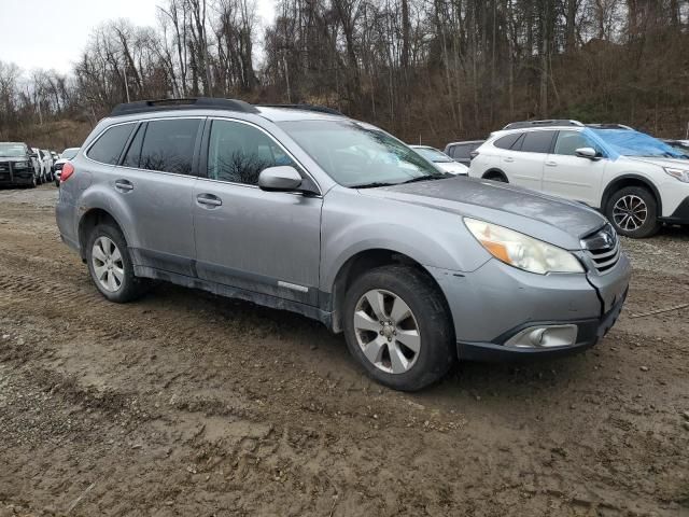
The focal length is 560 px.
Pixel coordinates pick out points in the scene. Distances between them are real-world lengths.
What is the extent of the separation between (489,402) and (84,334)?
316 cm

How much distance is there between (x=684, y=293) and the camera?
5348 millimetres

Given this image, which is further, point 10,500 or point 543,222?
point 543,222

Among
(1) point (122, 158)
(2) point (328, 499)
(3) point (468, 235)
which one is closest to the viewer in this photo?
(2) point (328, 499)

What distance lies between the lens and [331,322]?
12.1 feet

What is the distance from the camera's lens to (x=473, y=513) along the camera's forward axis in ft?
7.89

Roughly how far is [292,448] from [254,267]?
1.48 m

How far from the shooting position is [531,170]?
31.4 ft

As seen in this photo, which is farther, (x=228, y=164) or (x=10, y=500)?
(x=228, y=164)

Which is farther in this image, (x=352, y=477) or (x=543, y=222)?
(x=543, y=222)

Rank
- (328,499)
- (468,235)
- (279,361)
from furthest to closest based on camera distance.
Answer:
(279,361)
(468,235)
(328,499)

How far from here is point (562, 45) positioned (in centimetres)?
3053

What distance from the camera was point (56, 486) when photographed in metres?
2.63

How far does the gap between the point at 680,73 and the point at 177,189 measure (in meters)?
27.8

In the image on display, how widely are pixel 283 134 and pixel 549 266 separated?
2031mm

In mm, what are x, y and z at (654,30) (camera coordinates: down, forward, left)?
(-10975, 26875, -14919)

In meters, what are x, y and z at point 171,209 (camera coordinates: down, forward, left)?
(-0.39, 4.44, 1.38)

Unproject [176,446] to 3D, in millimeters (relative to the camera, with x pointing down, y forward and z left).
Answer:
(986, 2926, 884)

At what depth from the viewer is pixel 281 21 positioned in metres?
48.3

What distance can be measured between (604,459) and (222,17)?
197ft

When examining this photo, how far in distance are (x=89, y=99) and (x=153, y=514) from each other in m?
73.1

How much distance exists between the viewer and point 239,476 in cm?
267

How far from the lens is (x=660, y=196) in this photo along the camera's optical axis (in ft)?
26.0
